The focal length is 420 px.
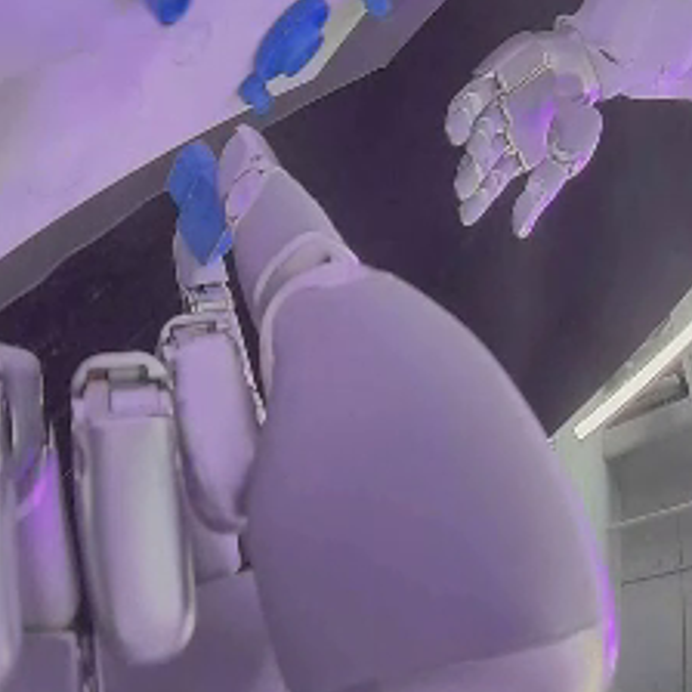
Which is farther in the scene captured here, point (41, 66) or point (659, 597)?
point (659, 597)

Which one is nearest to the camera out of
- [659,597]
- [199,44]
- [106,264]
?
[199,44]

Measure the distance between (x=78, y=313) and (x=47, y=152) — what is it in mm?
636

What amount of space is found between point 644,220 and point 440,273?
26.35 inches

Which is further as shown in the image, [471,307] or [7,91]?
[471,307]

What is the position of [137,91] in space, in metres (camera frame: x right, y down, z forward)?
(-0.096, -0.095, 0.163)

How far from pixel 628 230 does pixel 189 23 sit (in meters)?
1.347

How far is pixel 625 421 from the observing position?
2886mm

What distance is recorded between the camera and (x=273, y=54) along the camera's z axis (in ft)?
0.774

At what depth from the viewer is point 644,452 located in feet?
9.192

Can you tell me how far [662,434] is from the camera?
2.687m

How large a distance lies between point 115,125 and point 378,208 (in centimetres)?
95.6

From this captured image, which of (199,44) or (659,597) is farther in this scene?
(659,597)

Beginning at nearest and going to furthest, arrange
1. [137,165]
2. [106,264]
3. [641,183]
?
1. [137,165]
2. [106,264]
3. [641,183]

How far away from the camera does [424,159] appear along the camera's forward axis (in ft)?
3.350

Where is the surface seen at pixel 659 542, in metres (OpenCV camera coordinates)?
(2.205, 1.115, 2.361)

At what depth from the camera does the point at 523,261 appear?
46.23 inches

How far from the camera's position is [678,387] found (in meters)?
2.656

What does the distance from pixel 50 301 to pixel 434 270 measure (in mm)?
974

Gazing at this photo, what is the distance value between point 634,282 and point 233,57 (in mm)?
1380

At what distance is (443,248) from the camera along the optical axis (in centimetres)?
116.2

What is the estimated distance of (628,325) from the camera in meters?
1.229

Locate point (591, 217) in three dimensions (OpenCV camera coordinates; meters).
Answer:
(0.734, -0.294, 1.099)
